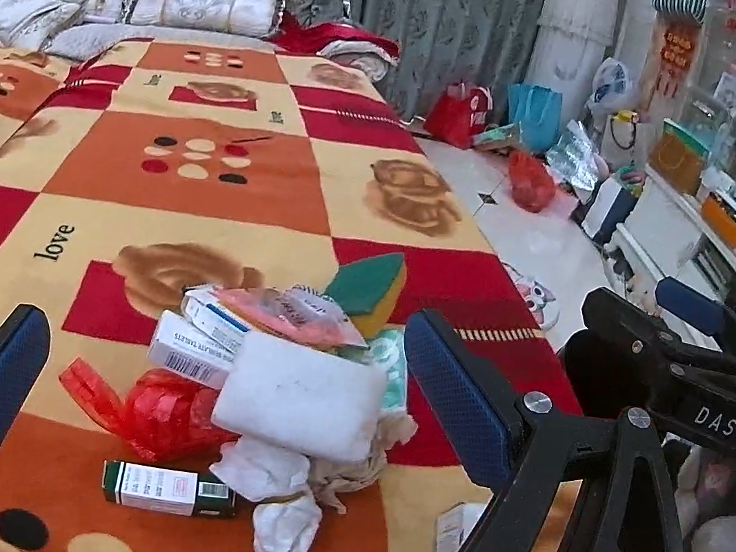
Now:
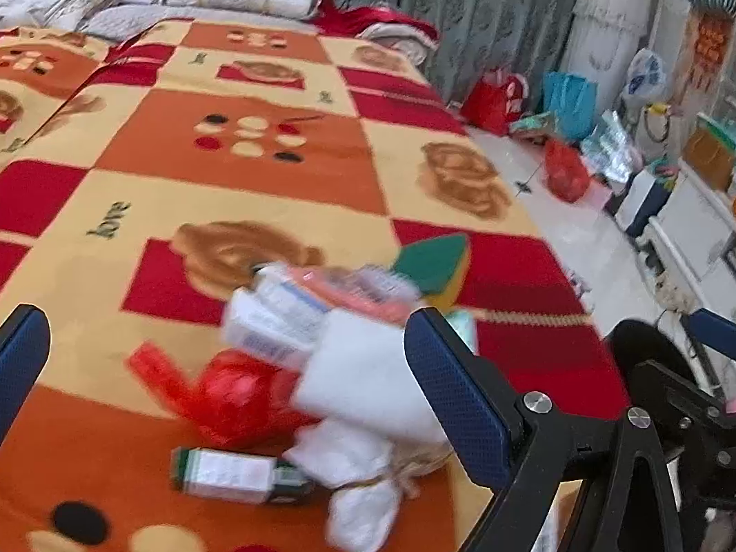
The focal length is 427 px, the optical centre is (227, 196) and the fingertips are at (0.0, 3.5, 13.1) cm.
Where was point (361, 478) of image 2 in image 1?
[279, 494]
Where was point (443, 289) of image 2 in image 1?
[373, 309]
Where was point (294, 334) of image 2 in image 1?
[217, 354]
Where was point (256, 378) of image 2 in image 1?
[178, 396]
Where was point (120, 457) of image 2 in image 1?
[56, 468]
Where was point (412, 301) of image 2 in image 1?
[339, 322]
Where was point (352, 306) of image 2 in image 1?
[273, 327]
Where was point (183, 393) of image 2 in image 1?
[113, 409]
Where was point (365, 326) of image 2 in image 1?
[285, 347]
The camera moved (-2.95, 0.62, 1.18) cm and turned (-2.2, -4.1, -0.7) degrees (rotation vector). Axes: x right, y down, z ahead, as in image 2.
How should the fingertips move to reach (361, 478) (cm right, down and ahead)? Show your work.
In image 1: (279, 494)
Lens distortion: too large to triangulate
Estimated depth ≈ 17.3 cm
Right of the camera ≈ 6.7 cm
Down from the camera ≈ 14.2 cm
From the fingertips = (right, down, depth) − fingertips = (6.7, 14.2, 17.3) − (0.0, 3.5, 13.1) = (6.7, 10.7, 4.2) cm
Is that point where the fingertips would close? no
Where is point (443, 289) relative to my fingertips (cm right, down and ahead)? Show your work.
In image 1: (373, 309)
Lens distortion: too large to triangulate
Estimated depth ≈ 27.0 cm
Right of the camera ≈ 15.4 cm
Down from the camera ≈ 6.6 cm
From the fingertips = (right, down, depth) − fingertips = (15.4, 6.6, 27.0) − (0.0, 3.5, 13.1) = (15.4, 3.1, 13.9) cm
Is that point where the fingertips would close? no
